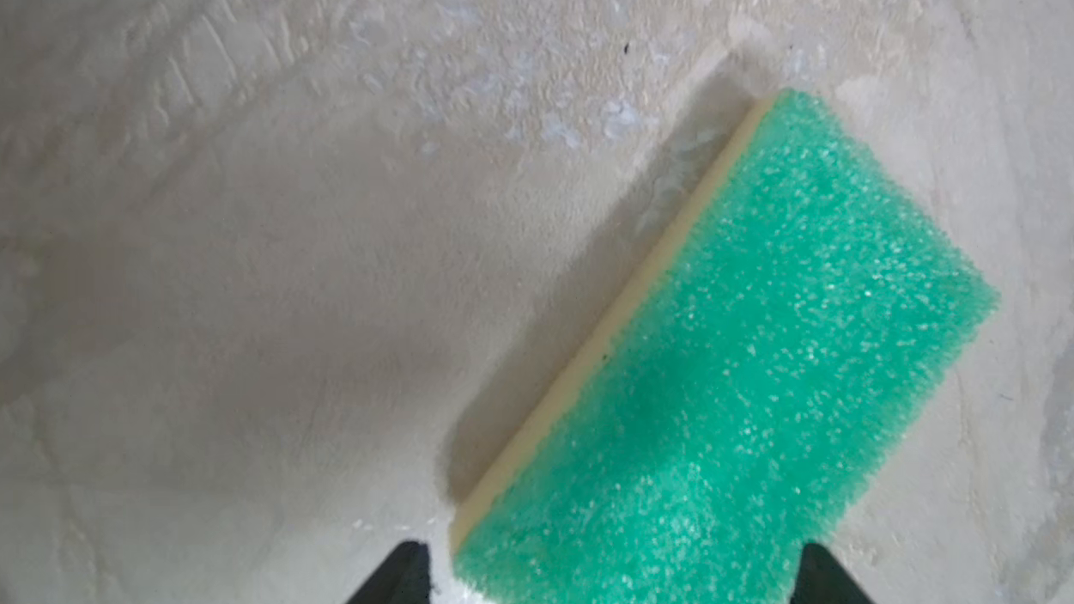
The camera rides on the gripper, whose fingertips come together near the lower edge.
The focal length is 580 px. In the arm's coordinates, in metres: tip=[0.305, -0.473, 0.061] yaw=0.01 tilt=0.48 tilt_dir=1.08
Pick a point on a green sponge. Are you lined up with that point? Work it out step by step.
Green sponge: pixel (750, 379)
Going straight down, the gripper lands at: (593, 510)
Error right in the image ≈ 0.034 m
Error up in the image ≈ 0.023 m
Image right, in the arm's axes = (cos(yaw), sin(yaw)) = (cos(0.01), sin(0.01)) = (1.000, 0.010)
Image up, in the arm's axes = (-sin(yaw), cos(yaw)) = (-0.010, 1.000)
Move = error right · image right + error up · image up = 0.034 · (1.000, 0.010) + 0.023 · (-0.010, 1.000) = (0.034, 0.023) m
New position = tip + move = (0.305, -0.473) + (0.034, 0.023) = (0.339, -0.450) m
Length of the move = √(0.034² + 0.023²) = 0.041 m
Lined up (within 0.02 m)? 0.041 ≥ 0.02, so no
